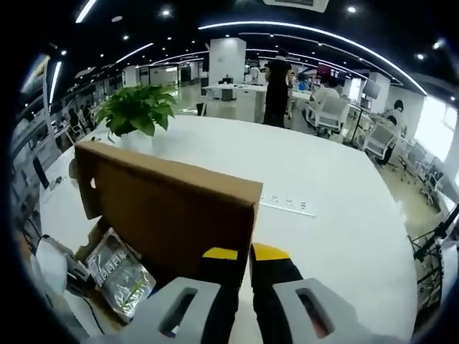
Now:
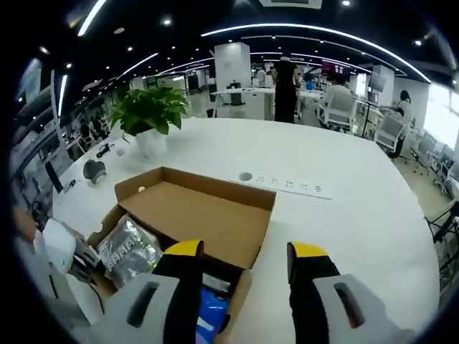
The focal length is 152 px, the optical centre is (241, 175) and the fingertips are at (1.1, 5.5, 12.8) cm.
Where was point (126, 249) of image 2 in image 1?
[114, 265]
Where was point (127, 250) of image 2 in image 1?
[114, 267]
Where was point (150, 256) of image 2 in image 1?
[137, 275]
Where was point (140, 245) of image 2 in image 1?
[126, 263]
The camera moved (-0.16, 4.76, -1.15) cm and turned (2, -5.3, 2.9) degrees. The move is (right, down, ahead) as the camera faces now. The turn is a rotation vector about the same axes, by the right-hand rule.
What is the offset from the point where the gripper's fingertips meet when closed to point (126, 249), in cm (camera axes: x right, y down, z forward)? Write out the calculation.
In image 1: (114, 265)
Lens distortion: too large to triangulate
Depth by eye ≈ 17.9 cm
Right of the camera ≈ -19.6 cm
Down from the camera ≈ 12.6 cm
From the fingertips = (right, down, depth) − fingertips = (-19.6, 12.6, 17.9) − (1.1, 5.5, 12.8) = (-20.7, 7.1, 5.1) cm
Between the fingers? no
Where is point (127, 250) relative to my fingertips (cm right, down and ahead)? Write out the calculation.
In image 1: (114, 267)
Lens distortion: too large to triangulate
Depth by eye ≈ 17.8 cm
Right of the camera ≈ -19.5 cm
Down from the camera ≈ 12.8 cm
From the fingertips = (right, down, depth) − fingertips = (-19.5, 12.8, 17.8) − (1.1, 5.5, 12.8) = (-20.6, 7.3, 5.0) cm
Between the fingers? no
